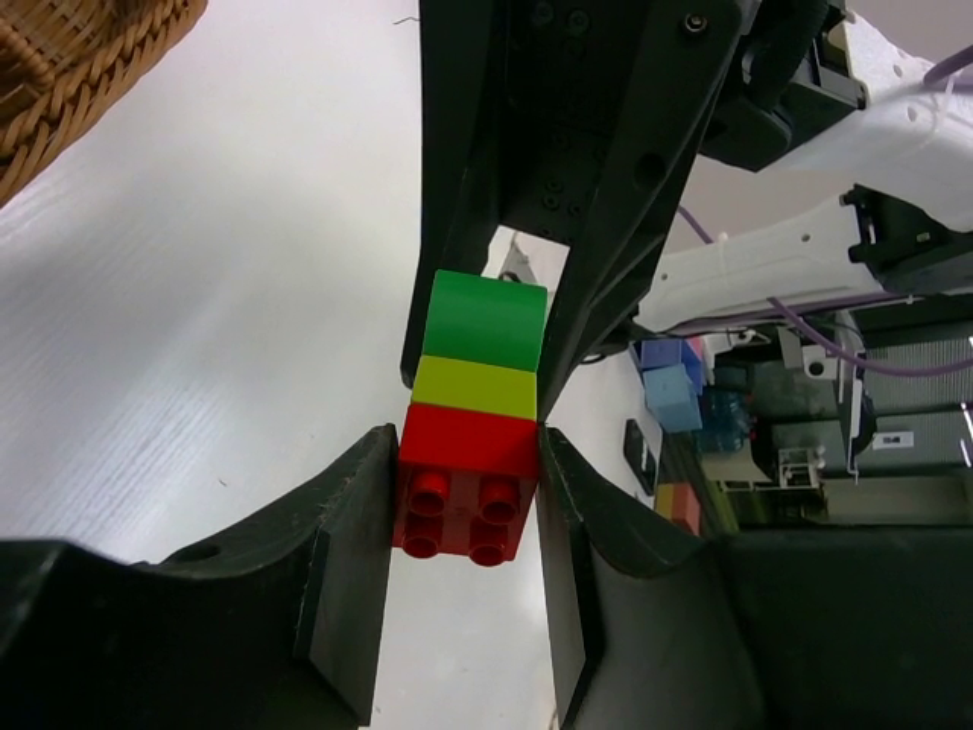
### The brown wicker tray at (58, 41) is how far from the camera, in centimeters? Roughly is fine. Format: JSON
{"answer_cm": 29}

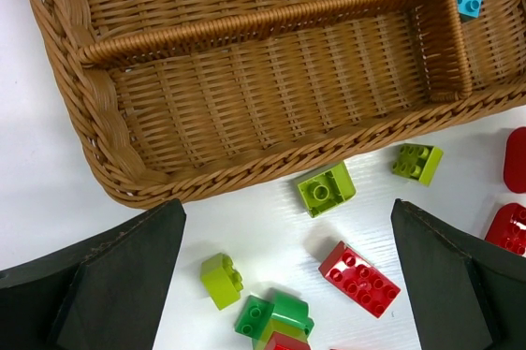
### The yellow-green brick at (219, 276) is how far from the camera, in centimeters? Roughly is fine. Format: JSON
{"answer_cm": 28}

